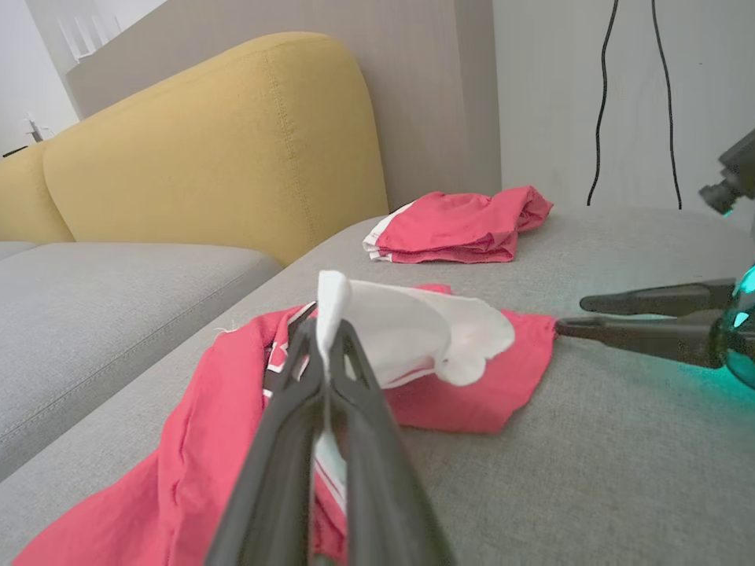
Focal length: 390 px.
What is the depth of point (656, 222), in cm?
37.4
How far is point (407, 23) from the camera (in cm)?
71.1
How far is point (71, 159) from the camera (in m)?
1.09
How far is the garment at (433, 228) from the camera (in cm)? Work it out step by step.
True size: about 18.3 cm
Edge pixels: (368, 233), (542, 222)
Apparent size = sqrt((542 - 368)^2 + (233 - 222)^2) = 174 px
Depth = focal length * true size / apparent size = 390 * 18.3 / 174 = 41.0 cm
